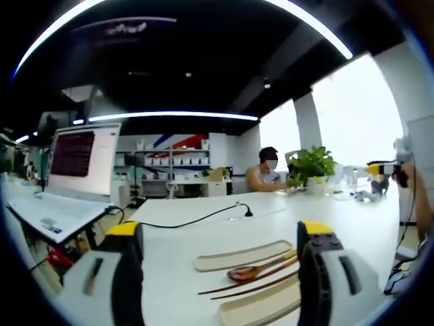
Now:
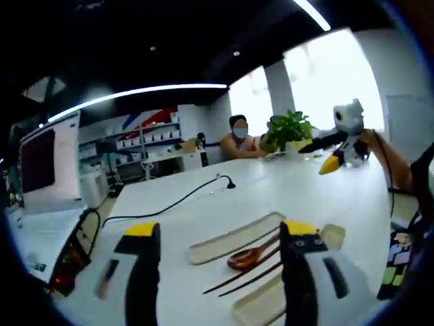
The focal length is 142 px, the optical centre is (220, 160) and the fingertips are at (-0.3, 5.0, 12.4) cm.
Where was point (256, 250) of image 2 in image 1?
[257, 267]
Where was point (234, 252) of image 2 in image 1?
[237, 267]
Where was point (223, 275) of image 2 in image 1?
[222, 283]
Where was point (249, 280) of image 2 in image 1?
[243, 291]
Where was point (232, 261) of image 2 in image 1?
[231, 273]
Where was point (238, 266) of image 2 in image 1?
[236, 277]
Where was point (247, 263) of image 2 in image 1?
[245, 277]
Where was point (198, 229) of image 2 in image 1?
[209, 244]
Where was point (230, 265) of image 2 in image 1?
[229, 276]
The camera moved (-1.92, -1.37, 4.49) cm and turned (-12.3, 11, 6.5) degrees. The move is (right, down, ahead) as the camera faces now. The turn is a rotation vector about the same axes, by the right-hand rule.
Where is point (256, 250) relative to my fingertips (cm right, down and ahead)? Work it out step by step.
In image 1: (257, 267)
Lens distortion: too large to triangulate
Depth: about 21.7 cm
Right of the camera: about 6.6 cm
Down from the camera: about 16.3 cm
Offset = (right, down, depth) - fingertips = (6.6, 16.3, 21.7) - (-0.3, 5.0, 12.4) = (6.9, 11.3, 9.3) cm
Is that point where the fingertips would close? no
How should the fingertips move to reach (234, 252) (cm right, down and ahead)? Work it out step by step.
In image 1: (237, 267)
Lens distortion: too large to triangulate
Depth: about 23.1 cm
Right of the camera: about 2.7 cm
Down from the camera: about 17.7 cm
Offset = (right, down, depth) - fingertips = (2.7, 17.7, 23.1) - (-0.3, 5.0, 12.4) = (3.0, 12.7, 10.7) cm
Is that point where the fingertips would close? no
